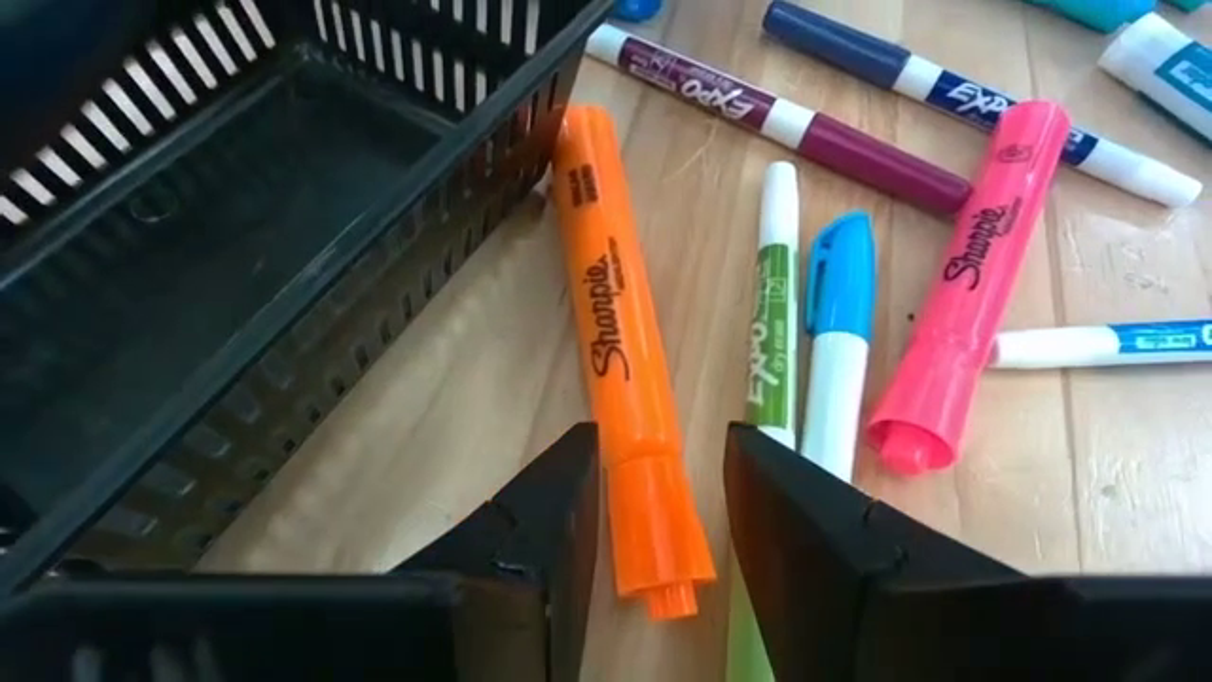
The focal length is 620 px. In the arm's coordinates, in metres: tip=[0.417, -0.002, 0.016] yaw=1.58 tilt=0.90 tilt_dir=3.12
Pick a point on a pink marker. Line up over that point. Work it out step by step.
Pink marker: at (915, 432)
Spot straight below the gripper: (660, 473)
Offset right in the image ~ 0.056 m
Offset up in the image ~ 0.011 m
Image right, in the arm's axes = (cos(yaw), sin(yaw)) = (cos(1.58), sin(1.58)) = (-0.009, 1.000)
Image up, in the arm's axes = (-sin(yaw), cos(yaw)) = (-1.000, -0.009)
Move = offset right * image right + offset up * image up = 0.056 * (-0.009, 1.000) + 0.011 * (-1.000, -0.009) = (-0.012, 0.056) m
Target = tip + move = (0.417, -0.002) + (-0.012, 0.056) = (0.405, 0.054) m
Distance to move = sqrt((-0.012)**2 + 0.056**2) = 0.057 m
Already lined up (within 0.02 m)? 0.057 >= 0.02, so no
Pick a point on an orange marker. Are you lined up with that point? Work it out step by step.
Orange marker: at (663, 556)
Spot straight below the gripper: (660, 473)
Offset right in the image ~ 0.000 m
Offset up in the image ~ -0.016 m
Image right, in the arm's axes = (cos(yaw), sin(yaw)) = (cos(1.58), sin(1.58)) = (-0.009, 1.000)
Image up, in the arm's axes = (-sin(yaw), cos(yaw)) = (-1.000, -0.009)
Move = offset right * image right + offset up * image up = 0.000 * (-0.009, 1.000) + (-0.016) * (-1.000, -0.009) = (0.016, 0.000) m
Target = tip + move = (0.417, -0.002) + (0.016, 0.000) = (0.433, -0.002) m
Distance to move = sqrt(0.016**2 + 0.000**2) = 0.016 m
Lined up (within 0.02 m)? 0.016 < 0.02, so yes
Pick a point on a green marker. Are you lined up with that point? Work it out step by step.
Green marker: at (777, 330)
Spot straight below the gripper: (660, 473)
Offset right in the image ~ 0.029 m
Offset up in the image ~ 0.036 m
Image right, in the arm's axes = (cos(yaw), sin(yaw)) = (cos(1.58), sin(1.58)) = (-0.009, 1.000)
Image up, in the arm's axes = (-sin(yaw), cos(yaw)) = (-1.000, -0.009)
Move = offset right * image right + offset up * image up = 0.029 * (-0.009, 1.000) + 0.036 * (-1.000, -0.009) = (-0.036, 0.029) m
Target = tip + move = (0.417, -0.002) + (-0.036, 0.029) = (0.381, 0.027) m
Distance to move = sqrt((-0.036)**2 + 0.029**2) = 0.046 m
Lined up (within 0.02 m)? 0.046 >= 0.02, so no
